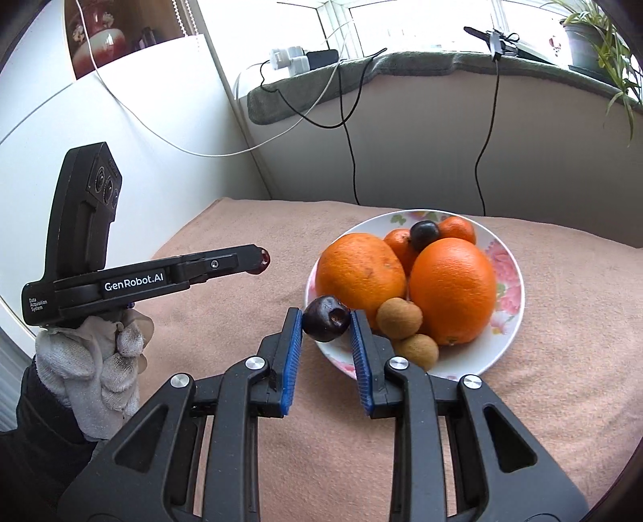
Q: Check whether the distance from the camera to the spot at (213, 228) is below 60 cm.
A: yes
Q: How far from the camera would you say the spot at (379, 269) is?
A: approx. 15.8 cm
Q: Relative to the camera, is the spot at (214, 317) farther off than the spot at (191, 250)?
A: no
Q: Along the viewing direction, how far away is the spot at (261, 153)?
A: approx. 54.2 cm
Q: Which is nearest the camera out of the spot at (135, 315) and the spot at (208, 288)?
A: the spot at (135, 315)
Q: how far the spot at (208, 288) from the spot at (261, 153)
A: approx. 37.7 cm
